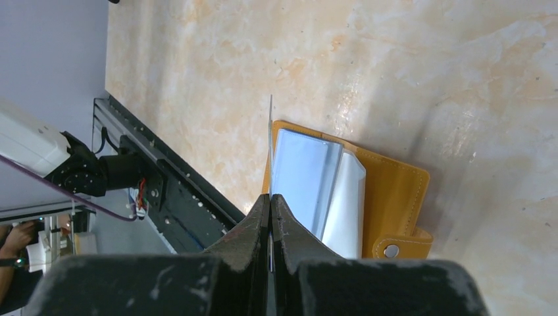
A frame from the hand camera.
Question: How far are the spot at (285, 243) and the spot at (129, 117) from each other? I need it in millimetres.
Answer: about 603 millimetres

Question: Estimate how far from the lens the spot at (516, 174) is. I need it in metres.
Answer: about 0.166 metres

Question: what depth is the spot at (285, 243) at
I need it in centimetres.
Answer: about 8.1 centimetres

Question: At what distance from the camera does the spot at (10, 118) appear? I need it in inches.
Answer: about 13.7 inches

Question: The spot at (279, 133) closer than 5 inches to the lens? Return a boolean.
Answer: false

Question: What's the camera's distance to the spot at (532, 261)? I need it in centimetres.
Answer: about 16.5 centimetres

